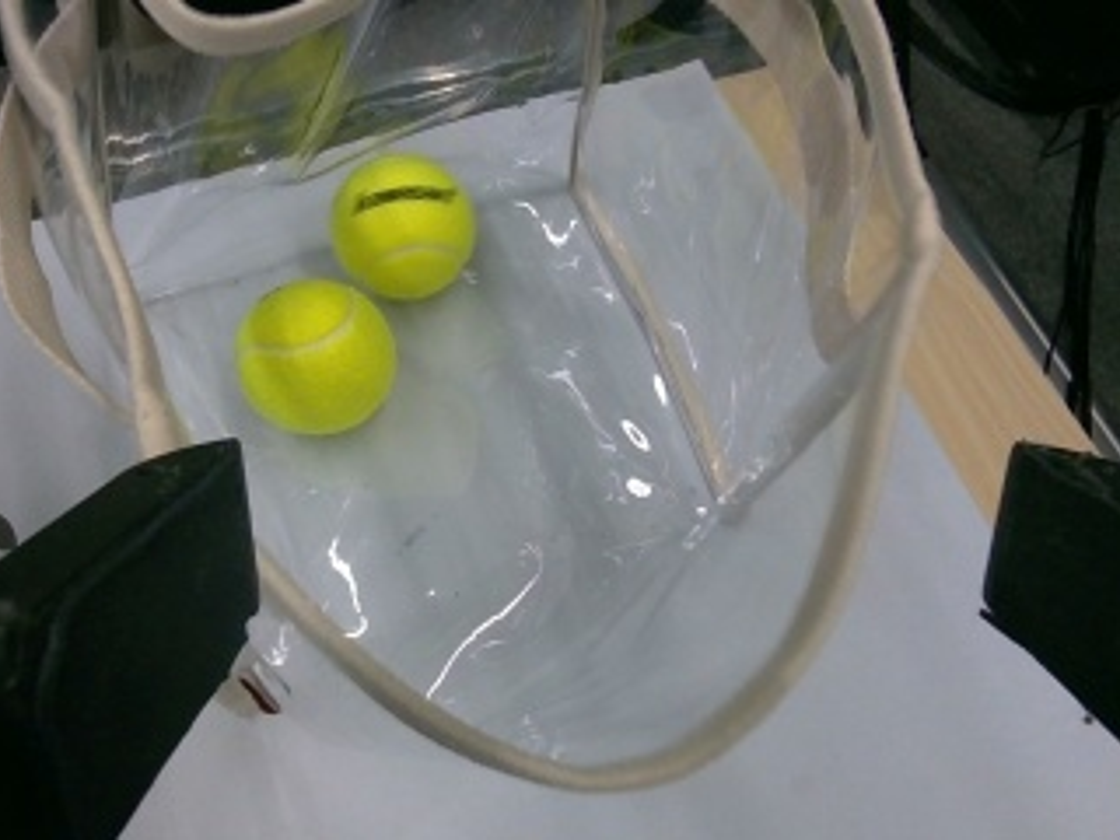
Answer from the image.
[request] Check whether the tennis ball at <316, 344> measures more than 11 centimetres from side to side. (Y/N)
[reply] N
